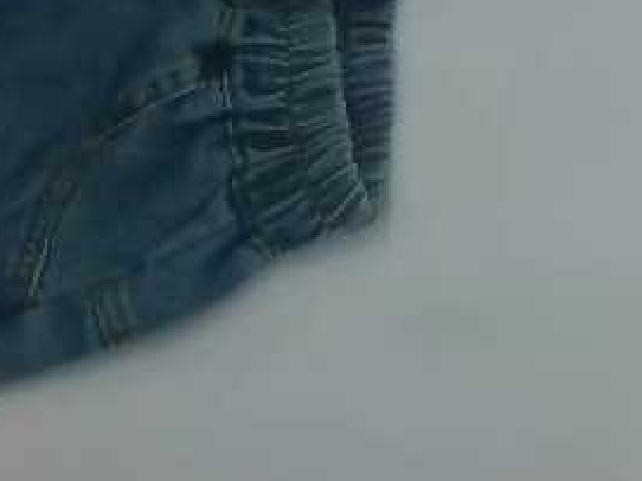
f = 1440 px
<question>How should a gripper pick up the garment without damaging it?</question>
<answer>Pinch a fold of the fabric gently and lift slowly so it doesn't snag or slip.</answer>
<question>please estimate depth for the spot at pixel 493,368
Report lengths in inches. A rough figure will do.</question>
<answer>It's 18 inches away.</answer>
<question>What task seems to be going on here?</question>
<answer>Probably handling or folding clothing</answer>
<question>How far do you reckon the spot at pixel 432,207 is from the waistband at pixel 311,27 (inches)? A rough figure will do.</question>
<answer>Best guess: 3 inches.</answer>
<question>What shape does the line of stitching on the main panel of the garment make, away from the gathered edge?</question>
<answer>A curved arc</answer>
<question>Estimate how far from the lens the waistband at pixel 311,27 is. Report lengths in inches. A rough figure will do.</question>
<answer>I'd estimate 20 inches.</answer>
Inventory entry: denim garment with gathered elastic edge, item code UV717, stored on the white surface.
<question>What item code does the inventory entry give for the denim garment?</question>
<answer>The item code given for the denim garment is UV717.</answer>
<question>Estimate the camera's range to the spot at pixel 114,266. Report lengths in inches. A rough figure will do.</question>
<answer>It's roughly 19 inches from the lens.</answer>
